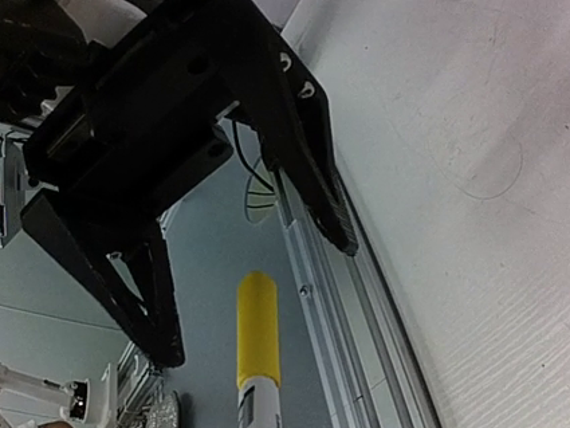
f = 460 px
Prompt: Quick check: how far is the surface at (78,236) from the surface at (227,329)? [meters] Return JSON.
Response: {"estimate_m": 0.437}

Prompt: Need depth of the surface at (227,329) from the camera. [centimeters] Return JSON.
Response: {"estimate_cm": 56.6}

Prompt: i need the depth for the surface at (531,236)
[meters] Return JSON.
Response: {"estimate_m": 0.253}

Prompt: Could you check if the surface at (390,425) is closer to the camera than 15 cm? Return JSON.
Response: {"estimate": false}

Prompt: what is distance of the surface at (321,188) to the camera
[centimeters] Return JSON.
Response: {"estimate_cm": 13.5}

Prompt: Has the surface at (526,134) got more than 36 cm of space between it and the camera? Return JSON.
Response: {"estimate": false}

